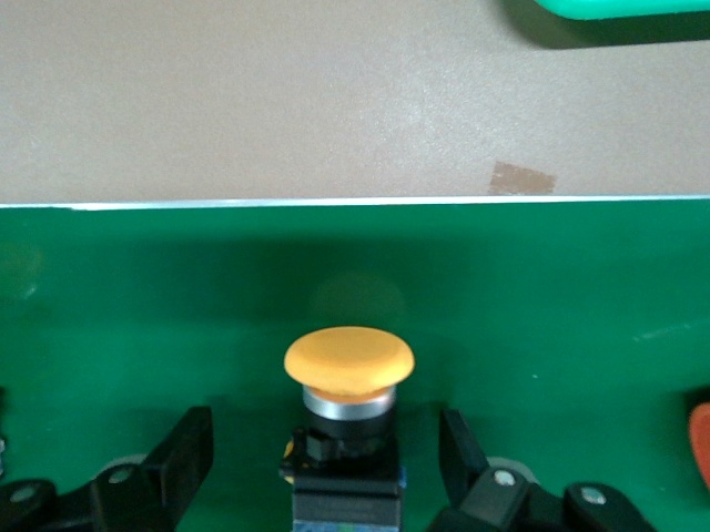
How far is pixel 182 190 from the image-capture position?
0.212 m

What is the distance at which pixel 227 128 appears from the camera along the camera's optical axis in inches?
8.10

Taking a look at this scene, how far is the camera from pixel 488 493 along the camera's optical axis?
101 mm

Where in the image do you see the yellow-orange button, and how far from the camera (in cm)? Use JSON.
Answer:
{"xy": [348, 360], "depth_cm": 12.6}

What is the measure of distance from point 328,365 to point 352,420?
0.017m

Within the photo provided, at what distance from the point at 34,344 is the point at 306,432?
10.4cm

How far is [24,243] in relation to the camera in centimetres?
14.5

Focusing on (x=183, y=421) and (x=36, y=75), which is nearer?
(x=183, y=421)

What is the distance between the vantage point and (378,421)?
125 mm

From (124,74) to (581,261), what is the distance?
21.6cm

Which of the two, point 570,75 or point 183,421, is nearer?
point 183,421

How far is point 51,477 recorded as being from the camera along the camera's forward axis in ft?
0.527

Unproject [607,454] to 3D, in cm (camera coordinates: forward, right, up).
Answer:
(14.6, 8.6, -6.4)

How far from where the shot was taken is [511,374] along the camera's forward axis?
14.4 centimetres

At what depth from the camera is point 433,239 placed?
5.43 inches

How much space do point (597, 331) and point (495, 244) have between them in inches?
1.76

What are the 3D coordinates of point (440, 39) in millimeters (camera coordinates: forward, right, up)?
(193, 38, 103)
